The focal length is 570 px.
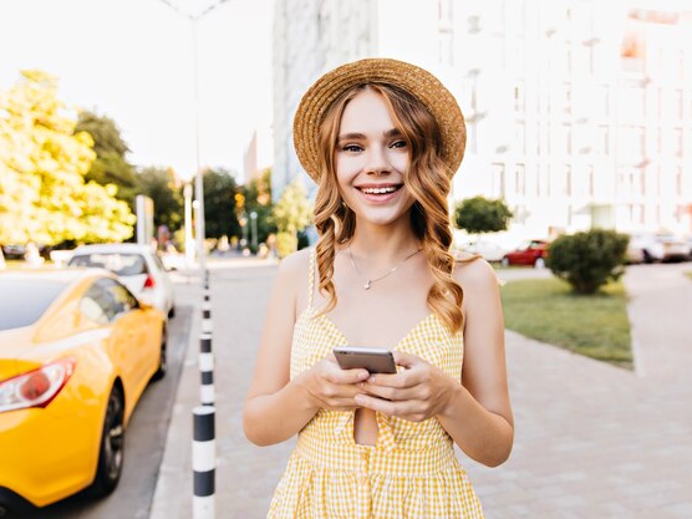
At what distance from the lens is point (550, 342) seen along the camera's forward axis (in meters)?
8.86

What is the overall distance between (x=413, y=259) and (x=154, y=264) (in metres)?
9.23

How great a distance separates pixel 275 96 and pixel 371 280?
75068mm

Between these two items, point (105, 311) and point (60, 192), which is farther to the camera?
point (60, 192)

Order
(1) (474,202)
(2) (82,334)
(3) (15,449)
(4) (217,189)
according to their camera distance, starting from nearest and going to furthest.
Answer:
(3) (15,449)
(2) (82,334)
(1) (474,202)
(4) (217,189)

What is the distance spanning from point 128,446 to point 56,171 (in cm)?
1714

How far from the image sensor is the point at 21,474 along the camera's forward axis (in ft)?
9.80

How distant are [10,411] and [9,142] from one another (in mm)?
16854

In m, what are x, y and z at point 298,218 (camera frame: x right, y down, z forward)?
(-3.28, -2.81, 38.80)

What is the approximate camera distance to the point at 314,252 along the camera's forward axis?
1738mm

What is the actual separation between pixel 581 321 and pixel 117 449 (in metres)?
8.67

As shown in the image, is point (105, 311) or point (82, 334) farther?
point (105, 311)

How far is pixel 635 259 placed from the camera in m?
26.6

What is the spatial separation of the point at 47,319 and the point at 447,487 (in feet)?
10.2

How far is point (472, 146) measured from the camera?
3399 cm

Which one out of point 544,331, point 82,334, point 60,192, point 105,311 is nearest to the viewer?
point 82,334

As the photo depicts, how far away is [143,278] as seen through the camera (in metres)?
9.50

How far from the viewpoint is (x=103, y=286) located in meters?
5.08

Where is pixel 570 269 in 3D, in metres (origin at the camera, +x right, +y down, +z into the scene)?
(5.29, 0.23, 13.49)

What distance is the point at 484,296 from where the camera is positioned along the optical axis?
1.57m

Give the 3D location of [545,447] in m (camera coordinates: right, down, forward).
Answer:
(1.62, 1.53, 4.64)

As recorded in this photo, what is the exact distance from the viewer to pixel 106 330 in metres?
4.37
